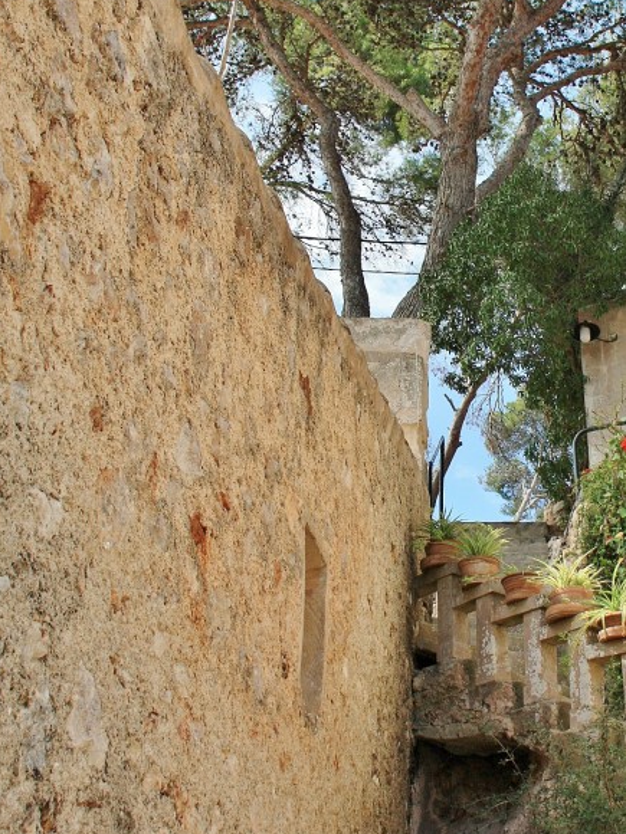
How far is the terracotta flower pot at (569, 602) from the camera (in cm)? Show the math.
Endpoints: (545, 609), (593, 595)
Actual size ~ 27.0 cm
Apparent size = sqrt((593 - 545)**2 + (609 - 595)**2) = 50 px
Focal length ~ 1320 px
Depth = focal length * actual size / apparent size = 1320 * 27.0 / 50 = 712.8 cm
